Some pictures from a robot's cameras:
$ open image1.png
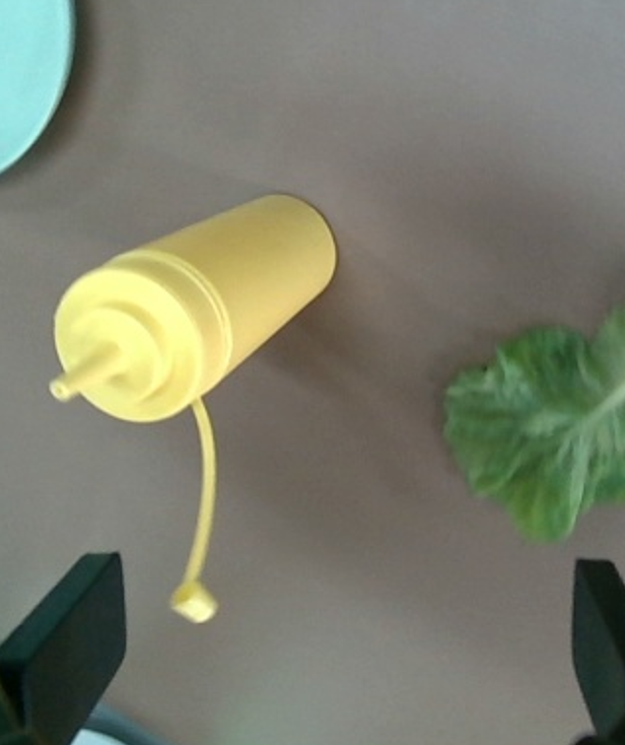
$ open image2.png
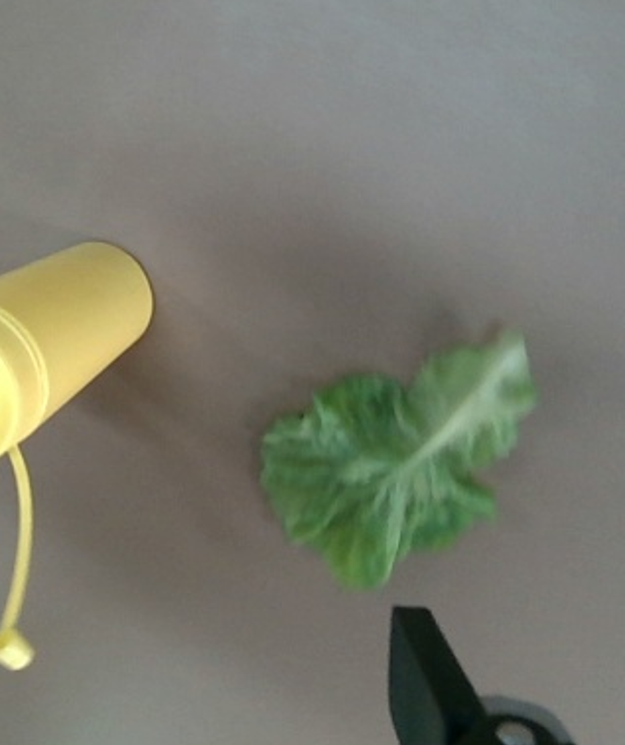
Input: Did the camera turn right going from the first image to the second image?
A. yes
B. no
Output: A
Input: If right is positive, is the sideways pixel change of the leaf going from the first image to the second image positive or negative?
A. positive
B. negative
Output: B
